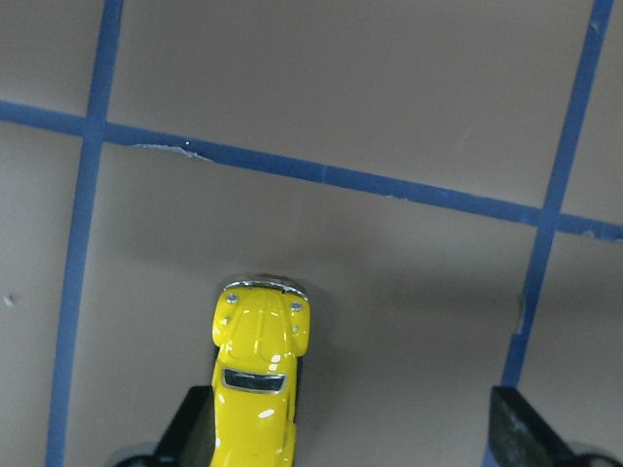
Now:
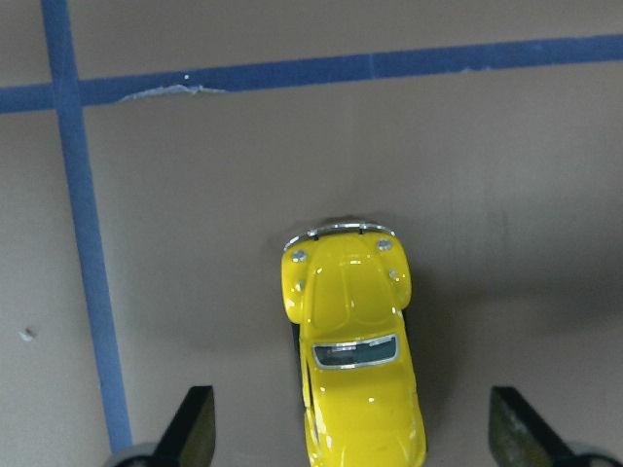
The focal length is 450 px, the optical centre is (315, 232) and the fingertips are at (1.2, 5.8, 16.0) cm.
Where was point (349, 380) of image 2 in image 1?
[243, 400]
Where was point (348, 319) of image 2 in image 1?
[255, 355]
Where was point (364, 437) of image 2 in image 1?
[246, 444]
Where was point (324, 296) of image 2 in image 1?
[242, 333]
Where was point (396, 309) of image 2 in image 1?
[293, 356]
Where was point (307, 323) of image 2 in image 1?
[224, 349]
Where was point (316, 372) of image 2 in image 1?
[221, 388]
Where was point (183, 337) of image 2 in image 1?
[130, 334]
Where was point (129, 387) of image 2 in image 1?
[78, 362]
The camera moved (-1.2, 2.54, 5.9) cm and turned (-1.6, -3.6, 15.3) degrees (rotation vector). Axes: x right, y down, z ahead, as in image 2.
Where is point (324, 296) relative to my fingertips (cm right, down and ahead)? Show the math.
Match in image 1: (242, 333)
Lens distortion: small
Without the rotation = (242, 333) rotated by (1.6, 3.6, -15.3) degrees = (298, 331)
Shift in y = 331 - 296 = 35 px
Pixels from centre = 331 - 232 = 99 px
Depth = (focal length * move down - pixels from centre * move ahead) / shift = (450 * 2.54 - 99 * 5.9) / 35 = (1143 - 584.1) / 35 = 558.9 / 35 = 16.0 cm
Right of the camera = (x - centre x) * depth / focal length = (324 - 315) * 16.0 / 450 = 0.3 cm
Down from the camera = (y - centre y) * depth / focal length = (296 - 232) * 16.0 / 450 = 2.3 cm
Offset = (right, down, depth) - fingertips = (0.3, 2.3, 16.0) - (1.2, 5.8, 16.0) = (-0.9, -3.5, 0.0) cm
Between the fingers? no
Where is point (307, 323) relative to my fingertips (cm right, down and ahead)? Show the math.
Match in image 1: (224, 349)
Lens distortion: small
Without the rotation = (224, 349) rotated by (1.6, 3.6, -15.3) degrees = (285, 351)
Shift in y = 351 - 323 = 28 px
Pixels from centre = 351 - 232 = 119 px
Depth = (focal length * move down - pixels from centre * move ahead) / shift = (450 * 2.54 - 119 * 5.9) / 28 = (1143 - 702.1) / 28 = 440.9 / 28 = 15.7 cm
Right of the camera = (x - centre x) * depth / focal length = (307 - 315) * 15.7 / 450 = -0.3 cm
Down from the camera = (y - centre y) * depth / focal length = (323 - 232) * 15.7 / 450 = 3.2 cm
Offset = (right, down, depth) - fingertips = (-0.3, 3.2, 15.7) - (1.2, 5.8, 16.0) = (-1.5, -2.6, -0.3) cm
Between the fingers? no
